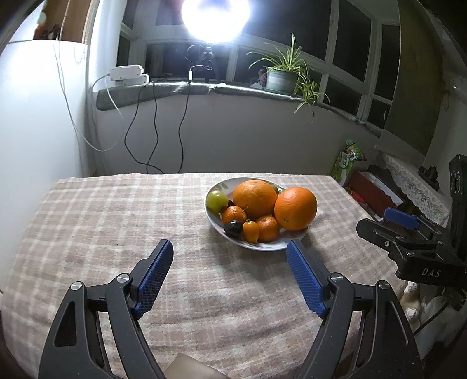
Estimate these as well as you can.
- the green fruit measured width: 0.033 meters
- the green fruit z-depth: 0.264 meters
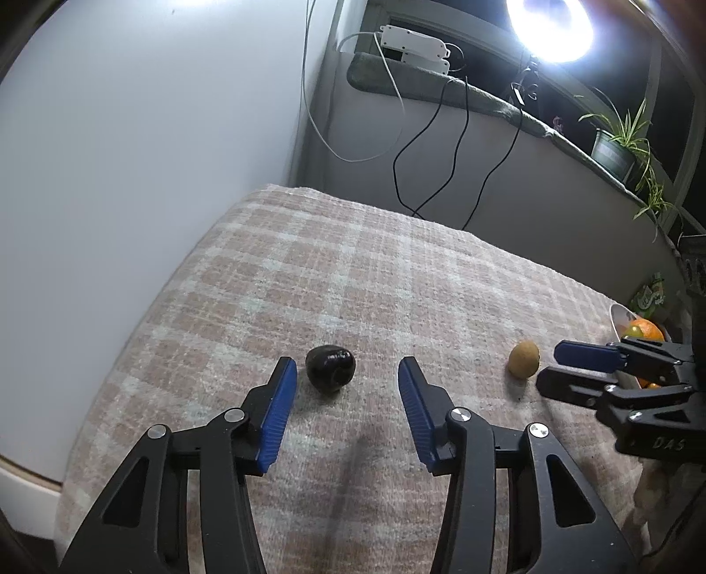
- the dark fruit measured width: 0.025 meters
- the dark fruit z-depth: 0.128 meters
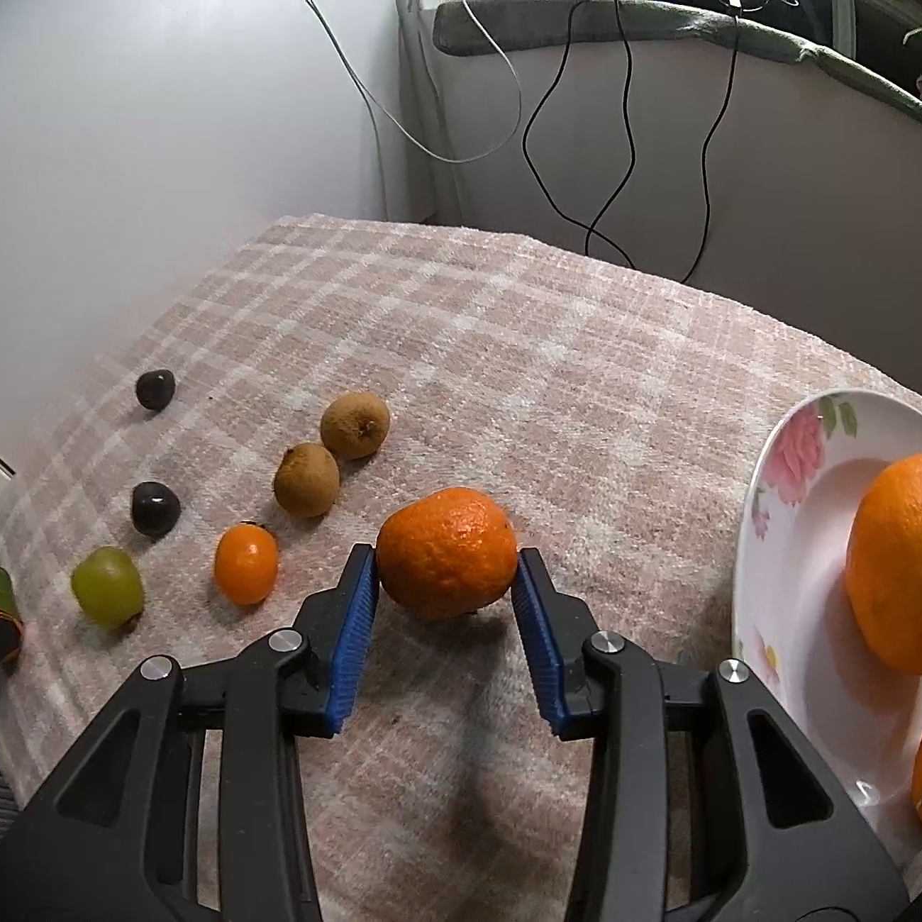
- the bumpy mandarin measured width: 0.038 meters
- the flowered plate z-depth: 0.109 meters
